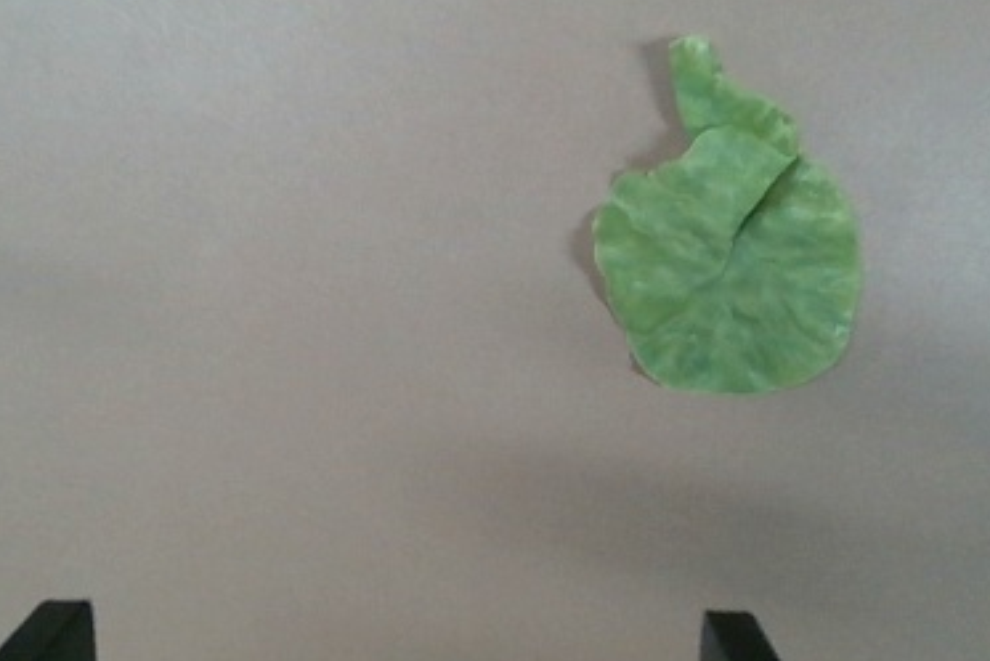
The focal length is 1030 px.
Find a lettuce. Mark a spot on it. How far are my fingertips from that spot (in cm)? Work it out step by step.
Where the fingertips would meet: at (400, 660), depth ≈ 16.4 cm
Lettuce: at (728, 245), depth ≈ 42.5 cm
Ahead = object depth − fingertip depth = 42.5 − 16.4 = 26.1 cm
Right of the fingertips ≈ 11.9 cm
Down from the fingertips ≈ -7.3 cm
Straight-line distance = √(ahead² + right² + down²) = √(26.1² + 11.9² + (-7.3)²) = 29.6 cm
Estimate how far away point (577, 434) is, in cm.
44.7
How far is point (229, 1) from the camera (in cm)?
42.4
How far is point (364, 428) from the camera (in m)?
0.45
